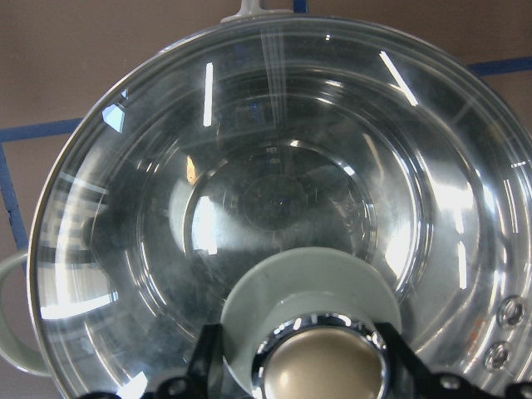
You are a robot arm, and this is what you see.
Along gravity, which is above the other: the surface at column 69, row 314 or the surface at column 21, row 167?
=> The surface at column 69, row 314.
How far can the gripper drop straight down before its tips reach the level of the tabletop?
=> 154 millimetres.
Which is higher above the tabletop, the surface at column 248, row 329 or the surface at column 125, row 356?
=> The surface at column 248, row 329.
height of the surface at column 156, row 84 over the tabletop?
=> 122 millimetres.
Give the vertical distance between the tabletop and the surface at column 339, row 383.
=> 193 millimetres.
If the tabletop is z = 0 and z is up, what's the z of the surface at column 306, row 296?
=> 171 millimetres.
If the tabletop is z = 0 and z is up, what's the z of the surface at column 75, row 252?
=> 121 millimetres.
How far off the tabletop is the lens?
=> 295 millimetres.
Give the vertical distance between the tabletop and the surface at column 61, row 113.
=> 0 millimetres.
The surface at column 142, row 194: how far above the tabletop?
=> 70 millimetres.
